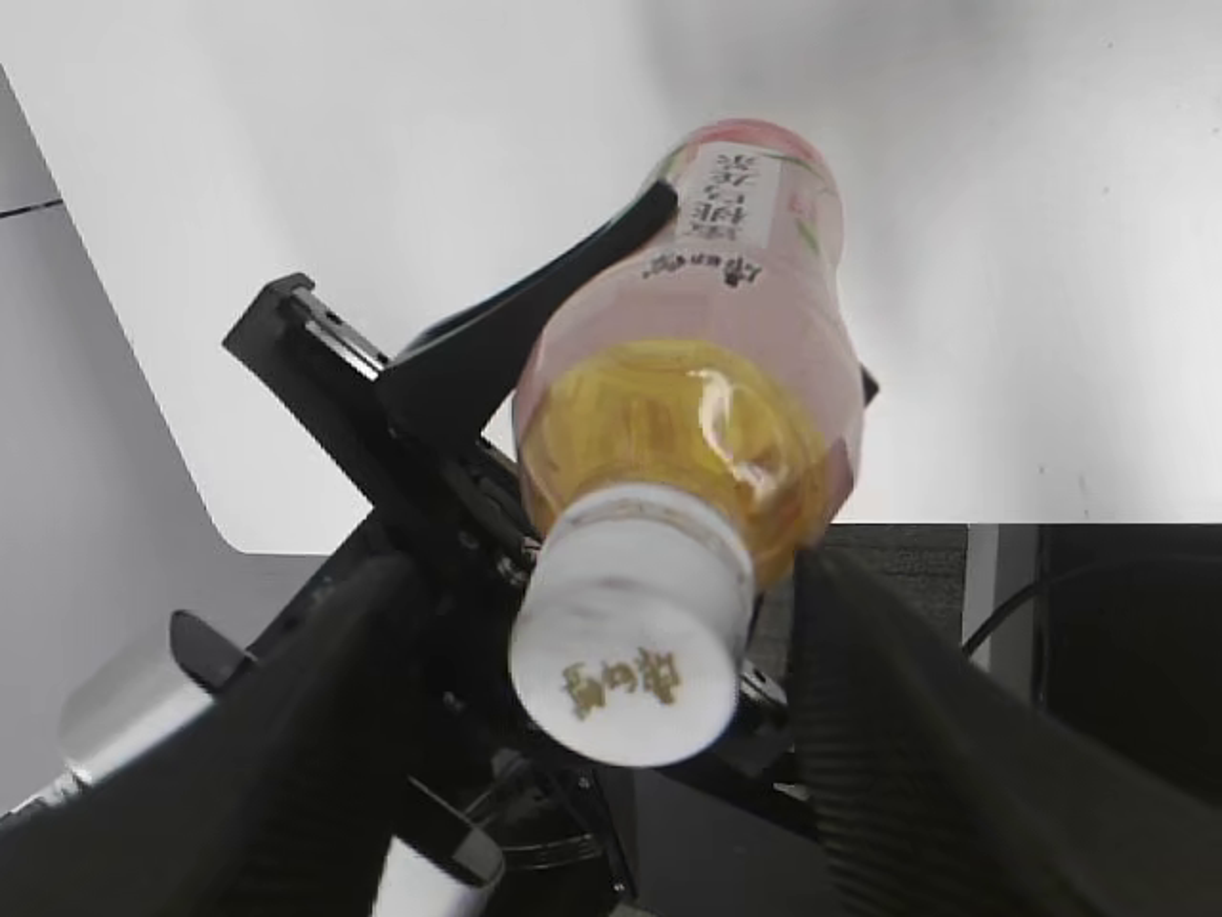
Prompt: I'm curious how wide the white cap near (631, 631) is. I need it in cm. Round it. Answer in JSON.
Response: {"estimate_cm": 3}

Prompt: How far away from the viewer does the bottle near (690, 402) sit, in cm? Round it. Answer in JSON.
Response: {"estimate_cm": 14}

